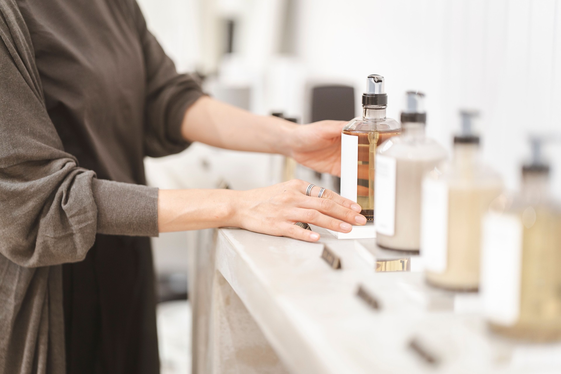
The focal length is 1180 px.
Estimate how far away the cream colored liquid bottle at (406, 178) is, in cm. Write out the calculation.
Opposite edges: (424, 95), (380, 246)
True size ≈ 21.2 cm
Apparent size = √((424 - 380)² + (246 - 95)²) = 157 px
Distance = focal length × true size / apparent size = 1180 × 21.2 / 157 = 159.3 cm
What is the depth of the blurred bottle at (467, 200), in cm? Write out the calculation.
Opposite edges: (476, 110), (433, 285)
True size ≈ 22.5 cm
Apparent size = √((476 - 433)² + (285 - 110)²) = 180 px
Distance = focal length × true size / apparent size = 1180 × 22.5 / 180 = 147.5 cm
